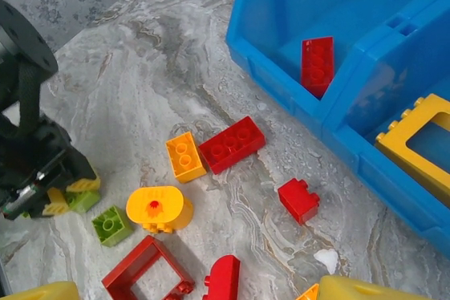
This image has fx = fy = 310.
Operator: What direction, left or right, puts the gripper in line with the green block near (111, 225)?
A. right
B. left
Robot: B
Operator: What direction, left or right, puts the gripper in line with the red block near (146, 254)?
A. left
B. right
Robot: A
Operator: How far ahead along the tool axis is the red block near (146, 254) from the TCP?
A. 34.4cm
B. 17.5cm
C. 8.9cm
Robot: B
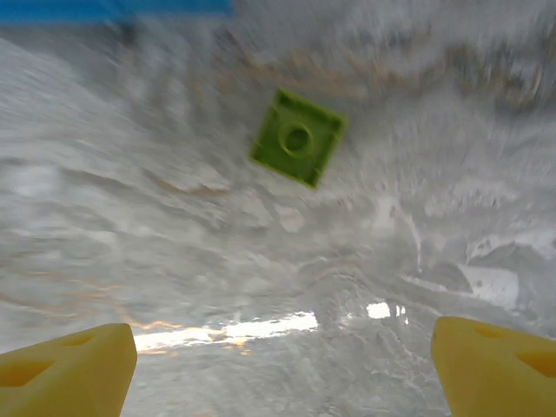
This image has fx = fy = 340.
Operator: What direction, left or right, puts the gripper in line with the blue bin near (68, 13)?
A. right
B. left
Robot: B
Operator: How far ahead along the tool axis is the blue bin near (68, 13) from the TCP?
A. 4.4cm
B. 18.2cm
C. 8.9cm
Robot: C
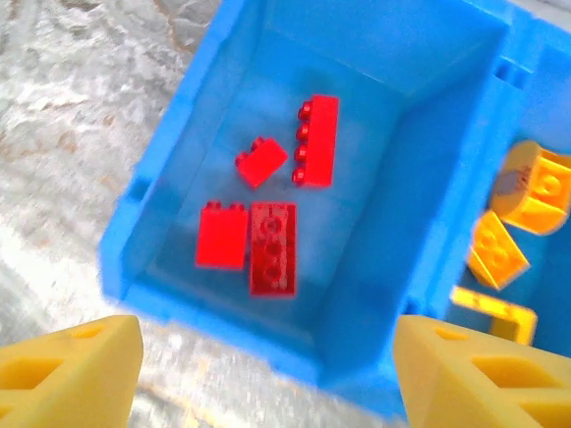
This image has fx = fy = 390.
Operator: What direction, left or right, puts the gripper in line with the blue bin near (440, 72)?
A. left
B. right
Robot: B
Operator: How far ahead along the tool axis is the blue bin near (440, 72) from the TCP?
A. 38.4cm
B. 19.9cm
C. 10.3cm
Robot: B
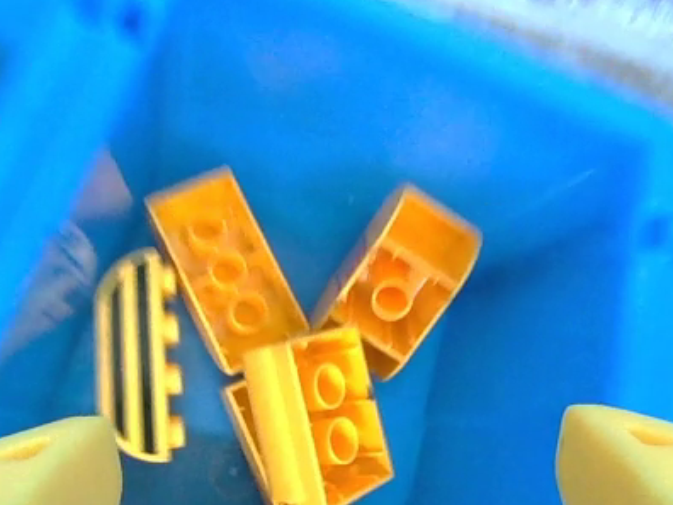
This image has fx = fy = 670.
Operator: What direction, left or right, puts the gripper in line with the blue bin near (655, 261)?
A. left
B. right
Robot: B
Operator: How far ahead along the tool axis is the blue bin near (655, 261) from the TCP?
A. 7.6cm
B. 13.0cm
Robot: A
